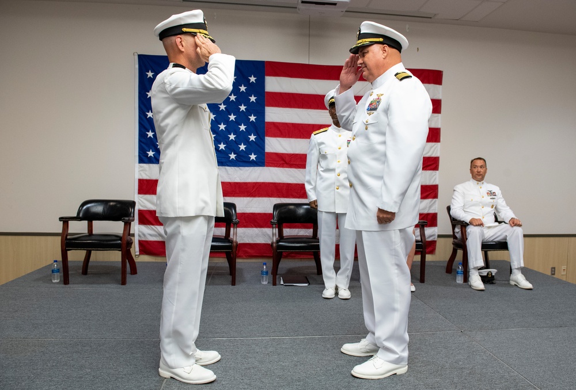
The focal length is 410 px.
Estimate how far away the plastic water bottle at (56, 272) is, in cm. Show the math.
Opposite edges: (55, 259), (55, 282)
Real size ≈ 22.9 cm
Size in the image = 282 − 259 = 23 px
Depth = focal length × real size / size in the image = 410 × 22.9 / 23 = 408.2 cm
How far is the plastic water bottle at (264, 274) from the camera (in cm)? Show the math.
Opposite edges: (264, 261), (264, 284)
Real size ≈ 23.1 cm
Size in the image = 284 − 261 = 23 px
Depth = focal length × real size / size in the image = 410 × 23.1 / 23 = 411.8 cm
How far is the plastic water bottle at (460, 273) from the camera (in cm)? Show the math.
Opposite edges: (459, 261), (459, 283)
Real size ≈ 23.1 cm
Size in the image = 283 − 261 = 22 px
Depth = focal length × real size / size in the image = 410 × 23.1 / 22 = 430.5 cm
